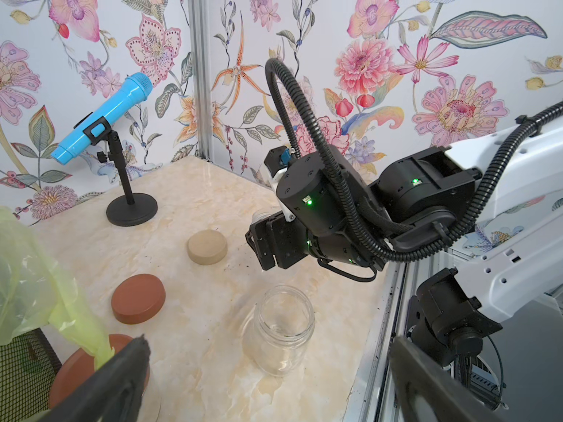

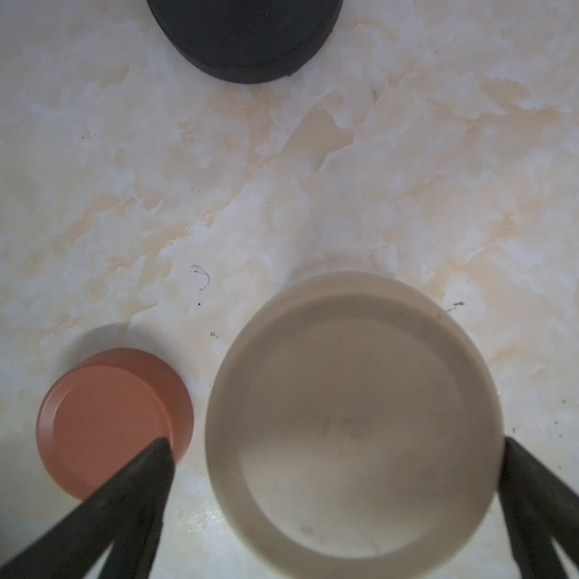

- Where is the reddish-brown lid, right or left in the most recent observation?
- Left.
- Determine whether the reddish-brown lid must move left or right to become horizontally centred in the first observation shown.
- Right.
